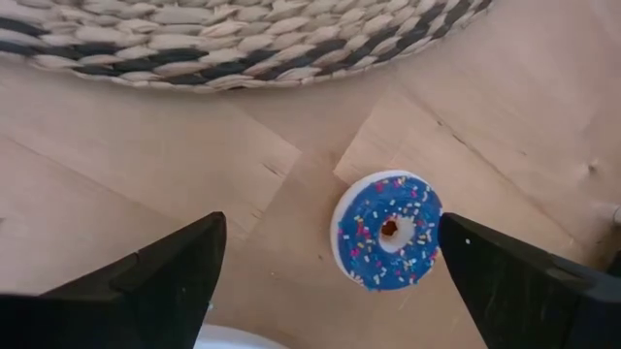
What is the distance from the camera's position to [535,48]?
0.15 meters

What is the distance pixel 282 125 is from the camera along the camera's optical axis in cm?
12.0

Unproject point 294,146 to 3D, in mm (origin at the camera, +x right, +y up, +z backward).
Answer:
(-6, 10, -123)

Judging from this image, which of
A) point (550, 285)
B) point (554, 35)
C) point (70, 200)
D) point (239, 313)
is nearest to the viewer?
point (550, 285)

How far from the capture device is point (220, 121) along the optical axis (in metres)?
0.11

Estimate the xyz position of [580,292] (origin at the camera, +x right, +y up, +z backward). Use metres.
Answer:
(0.050, -0.022, -0.057)

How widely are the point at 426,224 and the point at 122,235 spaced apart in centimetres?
11.5

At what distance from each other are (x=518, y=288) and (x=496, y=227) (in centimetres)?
10.2

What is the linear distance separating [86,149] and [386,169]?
0.370ft

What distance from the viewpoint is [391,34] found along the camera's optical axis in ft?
0.38

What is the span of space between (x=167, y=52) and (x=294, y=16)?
43 millimetres

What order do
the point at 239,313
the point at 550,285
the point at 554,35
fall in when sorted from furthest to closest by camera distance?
1. the point at 554,35
2. the point at 239,313
3. the point at 550,285

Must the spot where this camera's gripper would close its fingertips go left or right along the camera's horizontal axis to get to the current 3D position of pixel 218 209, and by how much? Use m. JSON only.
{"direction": "left", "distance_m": 0.045}

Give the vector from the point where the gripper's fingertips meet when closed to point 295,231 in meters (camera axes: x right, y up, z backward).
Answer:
(-0.016, -0.006, -0.019)

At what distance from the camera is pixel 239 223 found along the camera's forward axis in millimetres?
121

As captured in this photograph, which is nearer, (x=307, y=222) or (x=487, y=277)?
(x=487, y=277)

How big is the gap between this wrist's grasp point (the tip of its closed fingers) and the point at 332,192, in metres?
0.02

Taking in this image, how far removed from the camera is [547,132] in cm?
16.0

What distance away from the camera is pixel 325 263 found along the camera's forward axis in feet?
0.44

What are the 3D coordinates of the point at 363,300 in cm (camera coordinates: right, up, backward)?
(2.5, -5.9, -14.4)

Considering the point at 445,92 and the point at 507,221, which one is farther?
the point at 507,221

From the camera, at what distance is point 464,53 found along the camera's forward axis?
0.452ft

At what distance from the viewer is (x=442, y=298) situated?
0.16 m

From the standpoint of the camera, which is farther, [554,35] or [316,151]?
[554,35]

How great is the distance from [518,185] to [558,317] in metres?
0.12

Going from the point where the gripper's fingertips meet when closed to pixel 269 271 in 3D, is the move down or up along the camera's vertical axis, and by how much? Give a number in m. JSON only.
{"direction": "down", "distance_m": 0.022}
